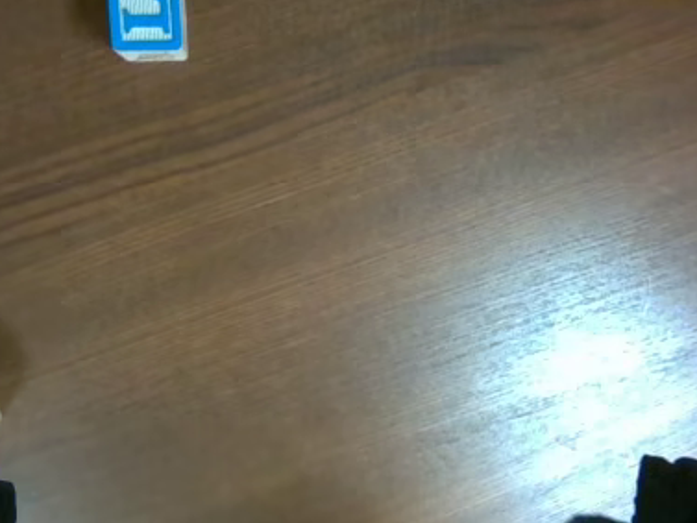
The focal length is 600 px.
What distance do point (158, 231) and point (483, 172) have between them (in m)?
0.17

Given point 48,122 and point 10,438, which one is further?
point 10,438

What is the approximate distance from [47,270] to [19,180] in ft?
0.16

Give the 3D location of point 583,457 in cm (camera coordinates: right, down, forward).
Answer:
(14.1, 11.9, 37.3)

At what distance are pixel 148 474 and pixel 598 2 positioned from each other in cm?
35.0

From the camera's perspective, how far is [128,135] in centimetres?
29.3

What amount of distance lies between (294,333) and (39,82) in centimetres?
18.1

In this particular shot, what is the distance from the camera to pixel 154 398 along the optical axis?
0.32 m

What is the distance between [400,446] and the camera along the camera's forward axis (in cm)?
35.0

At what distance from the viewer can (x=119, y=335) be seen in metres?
0.31

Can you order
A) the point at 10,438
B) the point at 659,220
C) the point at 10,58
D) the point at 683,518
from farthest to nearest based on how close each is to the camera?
the point at 659,220, the point at 10,438, the point at 10,58, the point at 683,518

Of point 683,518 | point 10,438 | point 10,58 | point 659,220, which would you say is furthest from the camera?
point 659,220

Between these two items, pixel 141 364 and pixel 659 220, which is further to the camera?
pixel 659 220

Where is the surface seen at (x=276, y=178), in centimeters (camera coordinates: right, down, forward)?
(-3.8, -4.3, 31.0)

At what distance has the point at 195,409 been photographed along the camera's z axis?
0.32 meters

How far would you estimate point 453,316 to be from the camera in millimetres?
341

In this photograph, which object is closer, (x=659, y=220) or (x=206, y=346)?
(x=206, y=346)

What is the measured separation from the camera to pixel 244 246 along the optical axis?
31.3cm

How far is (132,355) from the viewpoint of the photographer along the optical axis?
0.31m

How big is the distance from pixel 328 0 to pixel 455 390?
22.1cm

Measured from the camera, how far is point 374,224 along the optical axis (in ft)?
1.06

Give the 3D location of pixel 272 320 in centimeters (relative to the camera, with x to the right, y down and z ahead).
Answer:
(-4.2, 3.2, 32.3)

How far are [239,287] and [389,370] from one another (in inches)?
3.81
